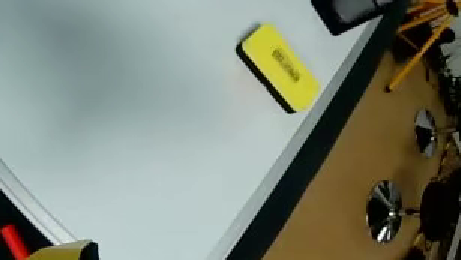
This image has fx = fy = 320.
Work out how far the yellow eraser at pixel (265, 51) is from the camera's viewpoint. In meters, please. Roughly 0.361 m.
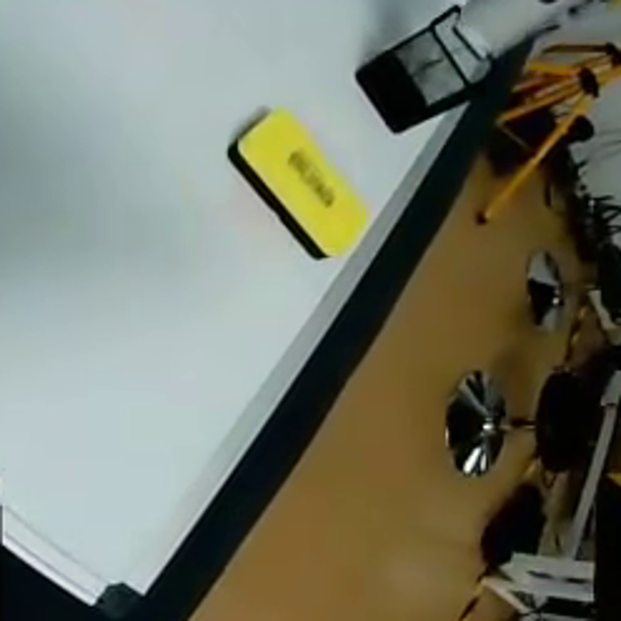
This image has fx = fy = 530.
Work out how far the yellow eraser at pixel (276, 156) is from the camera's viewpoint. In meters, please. Roughly 0.361 m.
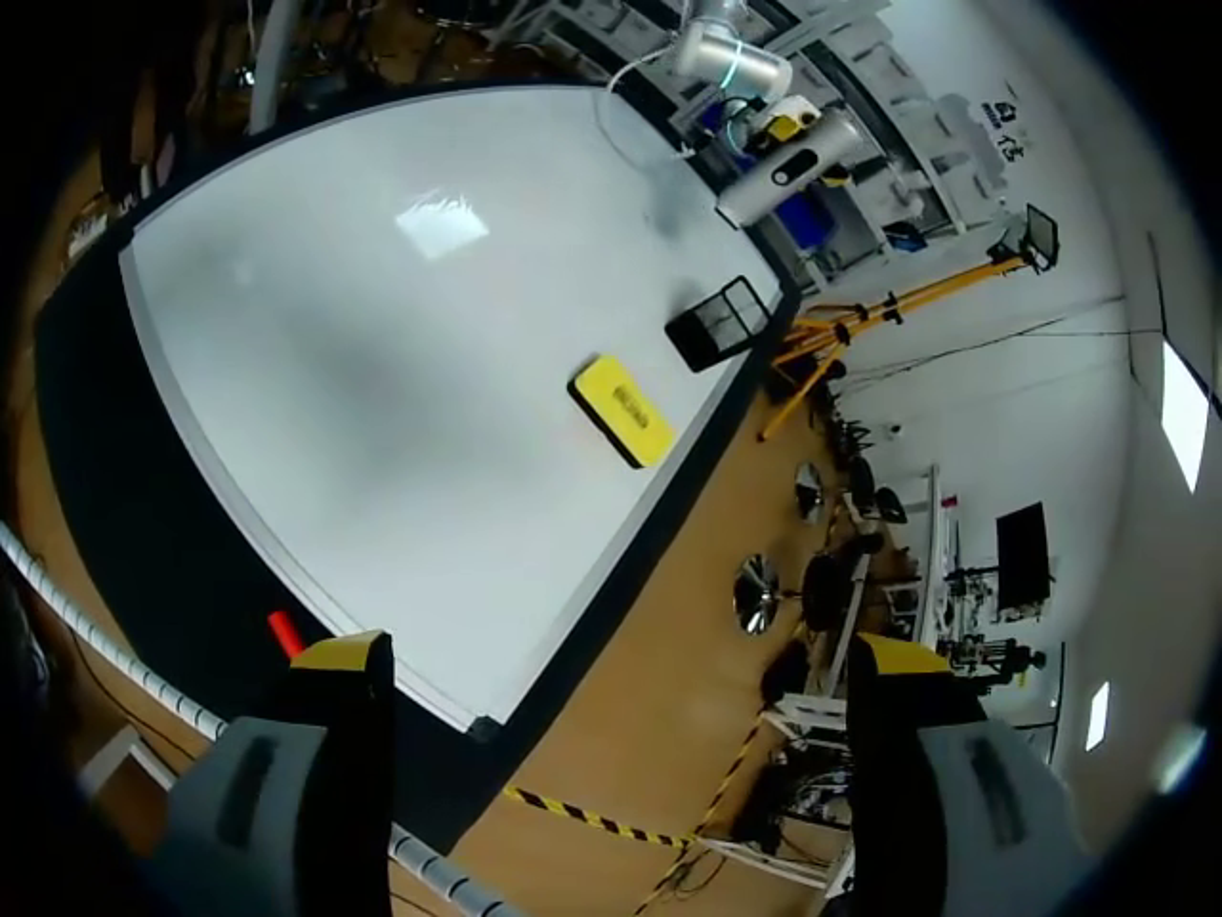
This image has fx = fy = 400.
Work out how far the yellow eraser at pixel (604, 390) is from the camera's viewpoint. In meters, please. Roughly 0.361 m.
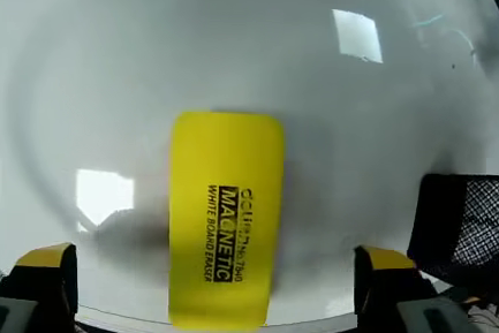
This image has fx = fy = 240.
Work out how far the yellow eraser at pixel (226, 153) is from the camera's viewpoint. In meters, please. Roughly 0.098 m.
